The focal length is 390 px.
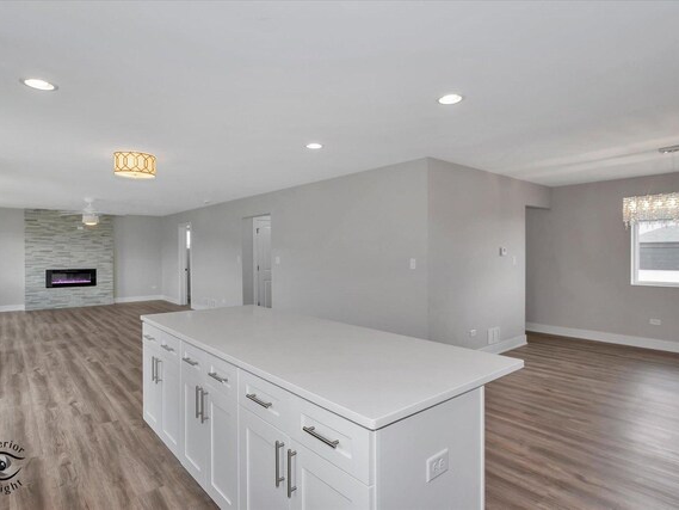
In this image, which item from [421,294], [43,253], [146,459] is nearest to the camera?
[146,459]

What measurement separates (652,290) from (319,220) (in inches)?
189

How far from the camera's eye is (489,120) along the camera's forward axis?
312 cm

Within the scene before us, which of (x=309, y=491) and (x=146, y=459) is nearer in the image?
(x=309, y=491)

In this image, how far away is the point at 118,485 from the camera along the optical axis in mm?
2332

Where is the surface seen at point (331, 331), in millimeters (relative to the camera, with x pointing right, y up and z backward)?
(-52, -484, -2463)

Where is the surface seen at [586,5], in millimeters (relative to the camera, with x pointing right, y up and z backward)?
(1058, 1067, -1664)

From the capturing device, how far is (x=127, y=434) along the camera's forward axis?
2.95 m

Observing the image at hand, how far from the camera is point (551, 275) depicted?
255 inches

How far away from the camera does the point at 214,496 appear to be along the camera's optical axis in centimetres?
209

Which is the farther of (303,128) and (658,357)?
(658,357)

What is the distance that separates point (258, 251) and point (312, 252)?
248 cm

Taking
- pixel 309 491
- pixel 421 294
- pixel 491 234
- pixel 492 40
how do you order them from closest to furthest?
1. pixel 309 491
2. pixel 492 40
3. pixel 421 294
4. pixel 491 234

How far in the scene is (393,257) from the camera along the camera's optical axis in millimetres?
4614

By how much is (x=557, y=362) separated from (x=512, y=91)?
3.64 metres

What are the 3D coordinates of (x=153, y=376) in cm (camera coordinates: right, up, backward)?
(-139, -91, -289)

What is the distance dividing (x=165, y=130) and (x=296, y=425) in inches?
110

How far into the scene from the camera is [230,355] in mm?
1898

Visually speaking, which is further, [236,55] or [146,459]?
[146,459]

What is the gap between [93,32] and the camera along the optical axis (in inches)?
71.5

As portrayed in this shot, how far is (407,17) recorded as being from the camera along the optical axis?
68.1 inches

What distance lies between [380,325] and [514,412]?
1.81 metres

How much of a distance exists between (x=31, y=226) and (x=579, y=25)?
1132 cm
